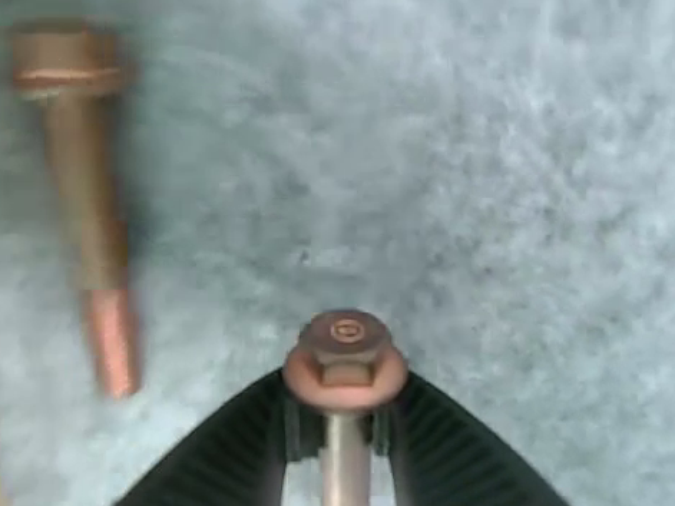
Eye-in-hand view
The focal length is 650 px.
[request] camera to the bolt at column 347, row 354 distance pls
Measure in centimeters.
[reply] 11.0
[request] Depth of the surface at column 490, row 409 from the viewer (centimeters)?
[reply] 14.3
[request] camera to the surface at column 68, row 37 distance pls
Measure in centimeters.
[reply] 10.2
[request] Camera distance of the surface at column 202, row 43 (centimeters)?
[reply] 11.5
[request] For the log: distance between the surface at column 490, row 409 and the bolt at column 347, row 354 (centimeters)?
[reply] 5.0
[request] Depth estimate for the surface at column 393, row 122, please. Measure in centimeters.
[reply] 11.8
[request] What's the camera's distance to the surface at column 651, row 459 (centimeters)?
[reply] 14.6
[request] please estimate depth for the surface at column 240, row 470
Measure in centimeters.
[reply] 9.6
